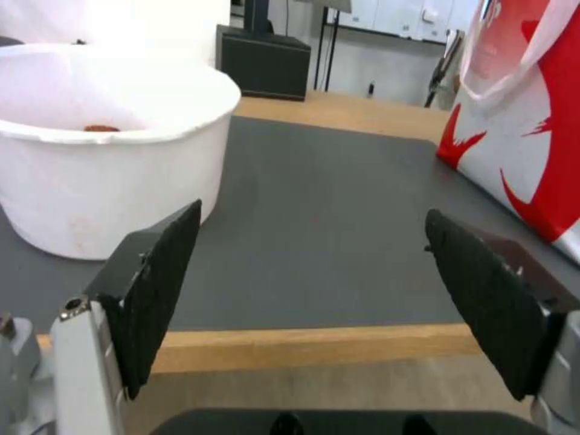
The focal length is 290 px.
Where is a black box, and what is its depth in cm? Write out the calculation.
Pixel: (266, 64)
Edges: (216, 58), (307, 71)
Size in the image = √((307 − 216)² + (71 − 58)²) = 92 px
Actual size ≈ 20.7 cm
Distance from the camera = focal length × actual size / size in the image = 290 × 20.7 / 92 = 65.2 cm
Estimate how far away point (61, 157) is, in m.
0.189
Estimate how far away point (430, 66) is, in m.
3.225
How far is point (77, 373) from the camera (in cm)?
6.2
